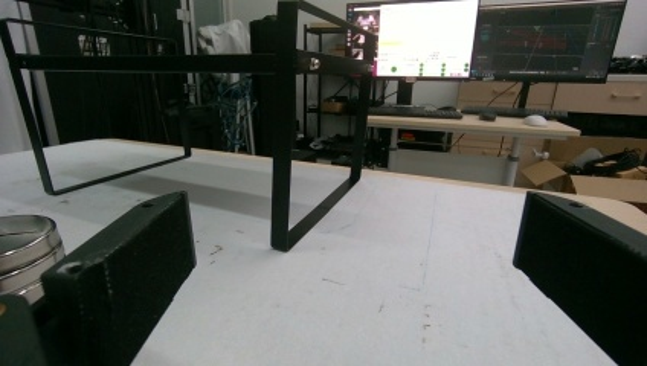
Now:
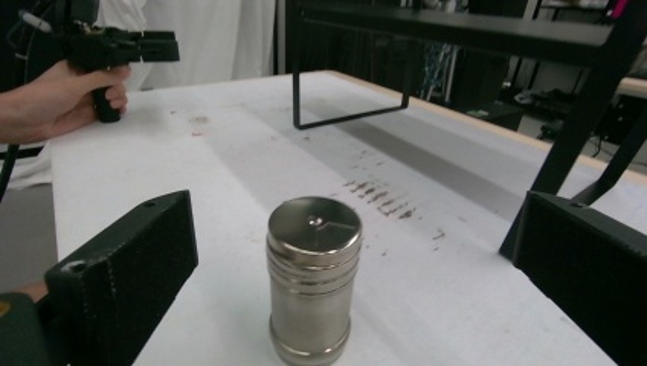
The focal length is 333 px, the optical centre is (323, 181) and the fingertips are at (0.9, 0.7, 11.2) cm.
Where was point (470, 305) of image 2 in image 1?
[244, 297]
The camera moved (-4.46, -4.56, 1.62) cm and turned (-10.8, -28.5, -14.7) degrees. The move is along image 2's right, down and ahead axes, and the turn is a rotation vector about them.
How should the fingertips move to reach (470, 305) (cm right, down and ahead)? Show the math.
Match in image 1: (244, 297)
Lens distortion: small
Corrected for the turn = (244, 297) rotated by (10.8, 28.5, 14.7) degrees = (394, 228)
Parallax in y = 228 - 305 = -77 px
Pixels from centre = 228 - 181 = 47 px
Depth = (focal length * move down - pixels from centre * move ahead) / parallax = (333 * (-4.56) - 47 * 1.62) / (-77) = (-1518.48 - 76.14) / (-77) = -1594.62 / (-77) = 20.7 cm
Right of the camera = (x - centre x) * depth / focal length = (470 - 323) * 20.7 / 333 = 9.1 cm
Down from the camera = (y - centre y) * depth / focal length = (305 - 181) * 20.7 / 333 = 7.7 cm
Offset = (right, down, depth) - fingertips = (9.1, 7.7, 20.7) - (0.9, 0.7, 11.2) = (8.2, 7.0, 9.5) cm
Would closing now pinch that exact spot? no
